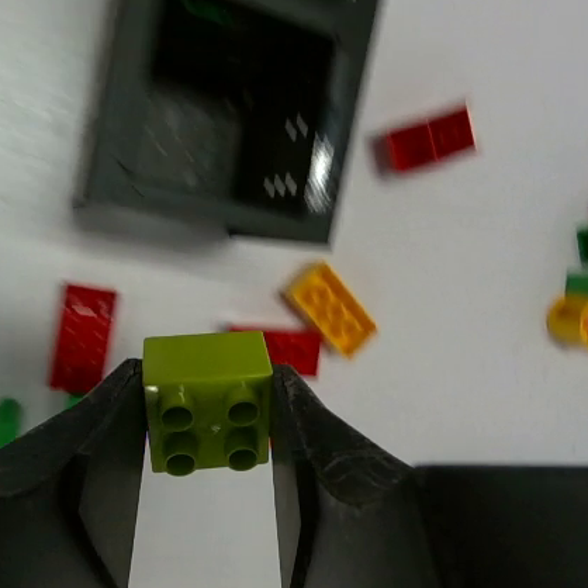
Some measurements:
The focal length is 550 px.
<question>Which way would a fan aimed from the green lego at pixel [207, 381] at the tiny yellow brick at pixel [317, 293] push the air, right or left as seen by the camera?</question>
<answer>Right</answer>
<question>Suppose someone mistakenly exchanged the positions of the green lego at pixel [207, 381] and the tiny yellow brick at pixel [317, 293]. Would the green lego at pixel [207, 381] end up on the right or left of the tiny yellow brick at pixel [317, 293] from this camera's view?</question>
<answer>Right</answer>
